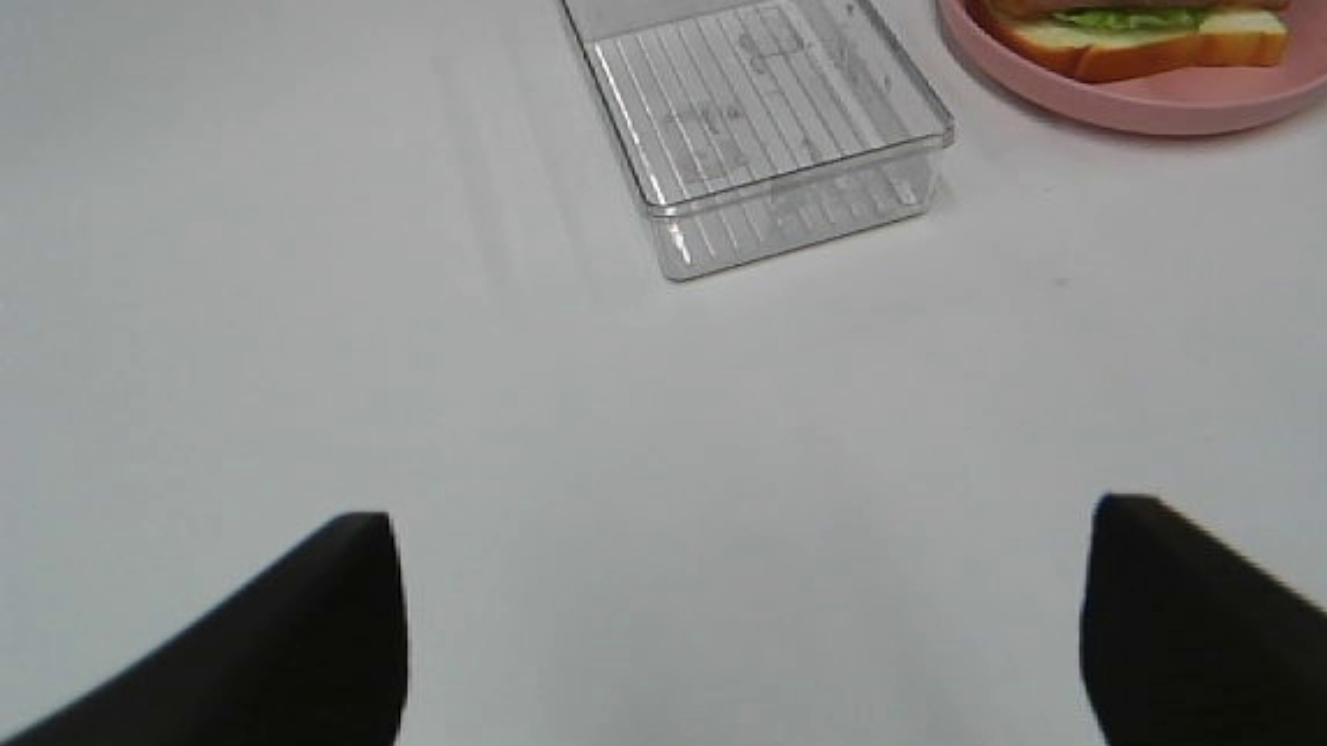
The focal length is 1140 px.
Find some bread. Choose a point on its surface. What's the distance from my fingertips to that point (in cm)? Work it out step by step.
Where the fingertips would meet: pixel (736, 583), depth: about 12.1 cm
Bread: pixel (1233, 38), depth: about 53.7 cm
Ahead = object depth - fingertip depth = 53.7 - 12.1 = 41.6 cm
Right of the fingertips: about 23.1 cm
Down from the fingertips: about -14.6 cm
Distance = sqrt(ahead^2 + right^2 + down^2) = sqrt(41.6^2 + 23.1^2 + (-14.6)^2) = 49.8 cm
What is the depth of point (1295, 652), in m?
0.086
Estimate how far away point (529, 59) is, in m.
0.578
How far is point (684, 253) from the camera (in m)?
0.472
